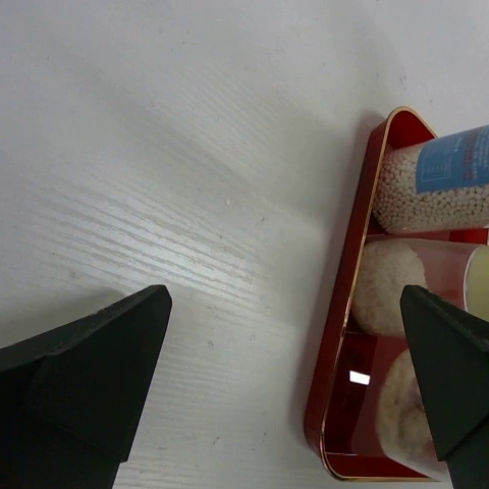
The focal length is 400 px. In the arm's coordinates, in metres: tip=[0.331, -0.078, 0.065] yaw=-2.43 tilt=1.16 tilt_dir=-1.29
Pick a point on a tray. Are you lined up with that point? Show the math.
Tray: at (329, 387)
Going straight down, the gripper lands at: (208, 294)
Offset right in the picture: about 0.063 m
Offset up in the picture: about -0.050 m
Picture right, in the arm's axes = (cos(yaw), sin(yaw)) = (cos(-2.43), sin(-2.43)) = (-0.757, -0.653)
Picture up, in the arm's axes = (-sin(yaw), cos(yaw)) = (0.653, -0.757)
Move = offset right * picture right + offset up * picture up = 0.063 * (-0.757, -0.653) + (-0.050) * (0.653, -0.757) = (-0.080, -0.003) m
Target = tip + move = (0.331, -0.078) + (-0.080, -0.003) = (0.251, -0.081) m
Length of the move = sqrt((-0.080)^2 + (-0.003)^2) = 0.080 m
Lined up (within 0.02 m)? 0.080 >= 0.02, so no
